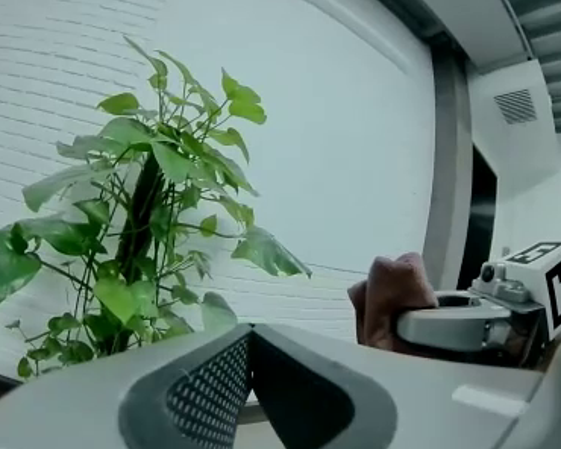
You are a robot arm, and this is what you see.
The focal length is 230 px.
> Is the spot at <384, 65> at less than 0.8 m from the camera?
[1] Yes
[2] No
[2] No
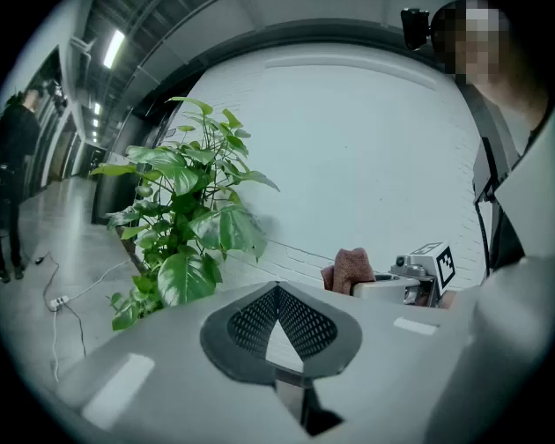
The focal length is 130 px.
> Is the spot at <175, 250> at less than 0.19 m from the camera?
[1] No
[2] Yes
[1] No
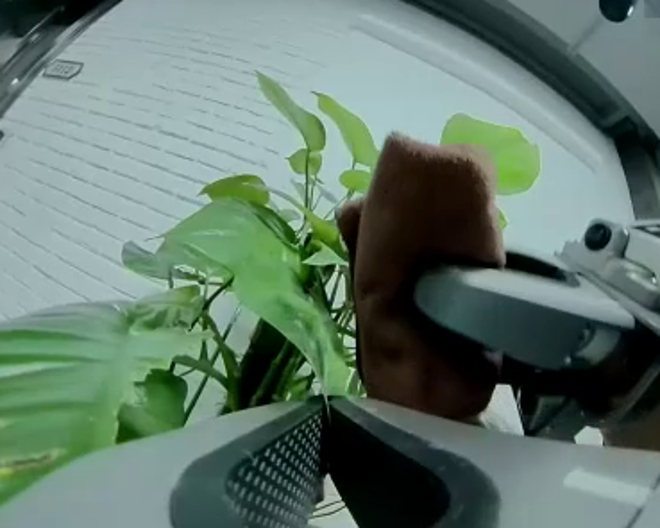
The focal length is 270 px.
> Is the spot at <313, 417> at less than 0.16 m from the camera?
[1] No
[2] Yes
[2] Yes
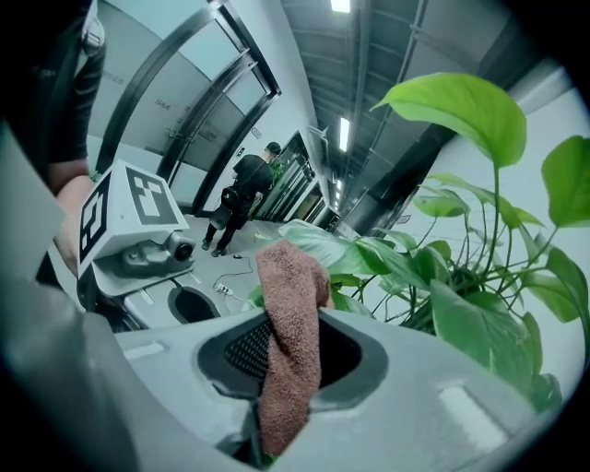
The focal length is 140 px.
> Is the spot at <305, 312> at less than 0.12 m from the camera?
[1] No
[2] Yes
[2] Yes
